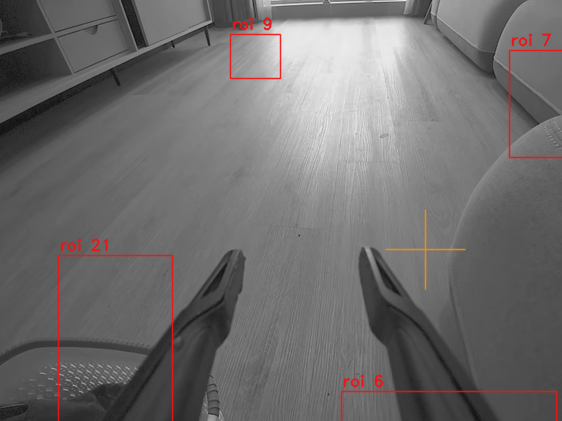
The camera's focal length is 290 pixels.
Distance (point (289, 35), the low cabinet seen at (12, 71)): 1.89 metres
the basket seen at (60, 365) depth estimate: 0.33 metres
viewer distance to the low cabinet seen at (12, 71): 1.28 metres
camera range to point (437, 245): 0.58 metres
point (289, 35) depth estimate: 2.41 metres
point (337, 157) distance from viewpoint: 0.89 metres
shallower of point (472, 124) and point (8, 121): Point (472, 124)
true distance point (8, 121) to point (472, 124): 1.97 metres
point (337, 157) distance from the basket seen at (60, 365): 0.78 metres
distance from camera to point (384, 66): 1.55 metres
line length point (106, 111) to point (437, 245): 1.53 metres
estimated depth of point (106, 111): 1.42 metres
